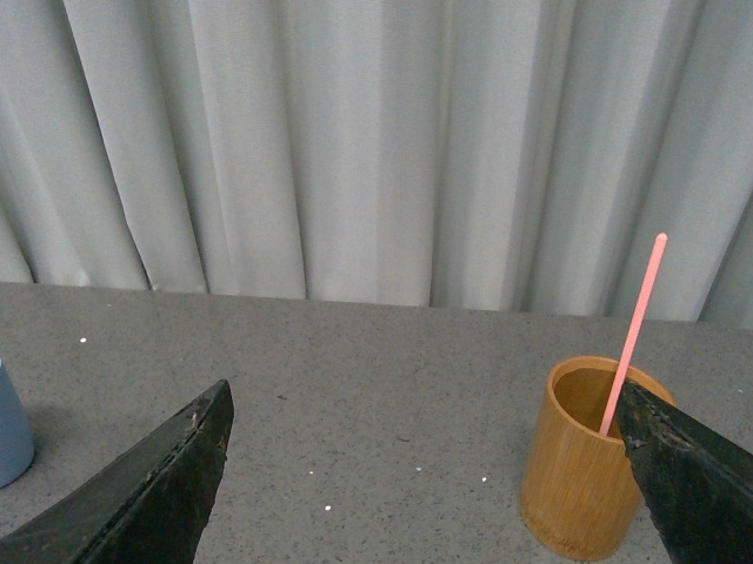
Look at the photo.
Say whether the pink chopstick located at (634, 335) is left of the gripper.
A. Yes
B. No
B.

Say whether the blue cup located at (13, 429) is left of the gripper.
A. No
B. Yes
B.

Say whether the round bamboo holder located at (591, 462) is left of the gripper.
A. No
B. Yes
A.

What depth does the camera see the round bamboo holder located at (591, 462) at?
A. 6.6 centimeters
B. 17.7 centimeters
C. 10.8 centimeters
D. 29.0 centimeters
D.

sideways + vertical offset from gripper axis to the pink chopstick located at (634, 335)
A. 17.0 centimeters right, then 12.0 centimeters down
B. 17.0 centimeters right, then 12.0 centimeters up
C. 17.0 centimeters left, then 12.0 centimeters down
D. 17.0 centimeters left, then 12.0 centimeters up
A.

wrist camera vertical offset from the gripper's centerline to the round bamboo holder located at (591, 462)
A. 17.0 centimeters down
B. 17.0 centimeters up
A.

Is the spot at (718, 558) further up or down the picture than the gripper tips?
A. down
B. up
A.

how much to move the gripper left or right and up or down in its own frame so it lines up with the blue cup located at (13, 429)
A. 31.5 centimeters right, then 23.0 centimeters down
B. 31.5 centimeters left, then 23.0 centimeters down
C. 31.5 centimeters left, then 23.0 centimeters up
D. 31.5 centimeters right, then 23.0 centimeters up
B.

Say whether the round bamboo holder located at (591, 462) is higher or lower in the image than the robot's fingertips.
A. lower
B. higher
A.

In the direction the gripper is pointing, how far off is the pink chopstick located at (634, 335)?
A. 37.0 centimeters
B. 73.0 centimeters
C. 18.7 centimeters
C.

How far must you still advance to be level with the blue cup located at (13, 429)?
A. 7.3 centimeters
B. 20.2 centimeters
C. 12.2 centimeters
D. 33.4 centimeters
B.

